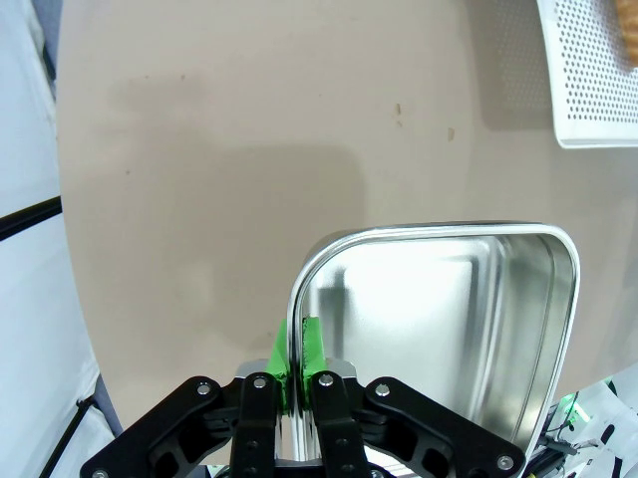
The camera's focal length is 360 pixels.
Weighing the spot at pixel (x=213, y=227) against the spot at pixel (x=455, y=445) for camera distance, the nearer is the spot at pixel (x=455, y=445).
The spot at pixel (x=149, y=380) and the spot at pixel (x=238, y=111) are 29.6 cm apart.
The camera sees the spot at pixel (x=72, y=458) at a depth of 96.8 cm.
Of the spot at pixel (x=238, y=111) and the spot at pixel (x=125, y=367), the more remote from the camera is the spot at pixel (x=125, y=367).
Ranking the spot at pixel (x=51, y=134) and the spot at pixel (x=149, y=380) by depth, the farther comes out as the spot at pixel (x=51, y=134).
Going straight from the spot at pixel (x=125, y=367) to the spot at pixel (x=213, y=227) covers 19.2 cm.
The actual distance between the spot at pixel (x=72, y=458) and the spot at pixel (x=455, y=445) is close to 147.9 cm.
